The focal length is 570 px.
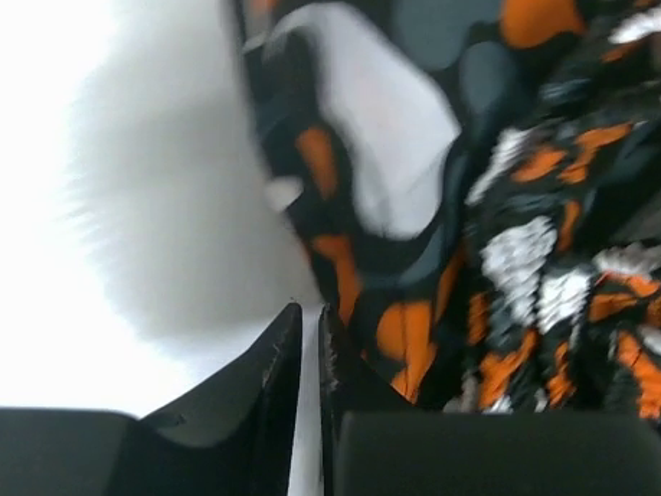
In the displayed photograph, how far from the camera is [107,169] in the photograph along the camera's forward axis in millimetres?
126

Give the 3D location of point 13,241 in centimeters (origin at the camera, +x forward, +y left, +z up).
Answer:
(12.6, 7.1, 0.1)

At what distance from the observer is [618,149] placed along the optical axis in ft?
0.401

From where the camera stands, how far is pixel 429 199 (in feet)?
0.391

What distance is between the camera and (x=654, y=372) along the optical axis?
14.7cm

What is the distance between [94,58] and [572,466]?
0.117 m

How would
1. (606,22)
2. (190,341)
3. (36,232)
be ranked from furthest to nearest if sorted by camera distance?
1. (190,341)
2. (36,232)
3. (606,22)

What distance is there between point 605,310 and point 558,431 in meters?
0.139

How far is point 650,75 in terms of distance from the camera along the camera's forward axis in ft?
0.345

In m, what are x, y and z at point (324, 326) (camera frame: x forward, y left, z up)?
(0.128, 0.001, -0.018)

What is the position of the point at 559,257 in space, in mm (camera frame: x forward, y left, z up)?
(139, -57, -2)

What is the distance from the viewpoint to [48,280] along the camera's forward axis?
0.433 ft

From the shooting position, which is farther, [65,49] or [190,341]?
[190,341]

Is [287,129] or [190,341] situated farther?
[190,341]

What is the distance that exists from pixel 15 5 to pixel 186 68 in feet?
0.111

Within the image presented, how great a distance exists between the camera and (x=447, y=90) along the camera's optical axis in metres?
0.114

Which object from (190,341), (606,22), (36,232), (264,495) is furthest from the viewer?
(190,341)

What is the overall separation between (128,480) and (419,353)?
0.100 m

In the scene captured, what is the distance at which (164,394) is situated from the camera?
0.503ft

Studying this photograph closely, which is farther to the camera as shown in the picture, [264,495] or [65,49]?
[65,49]

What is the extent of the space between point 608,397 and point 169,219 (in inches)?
4.77

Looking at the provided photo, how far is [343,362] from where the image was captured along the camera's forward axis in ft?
0.336

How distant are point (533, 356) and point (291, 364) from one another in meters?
0.065
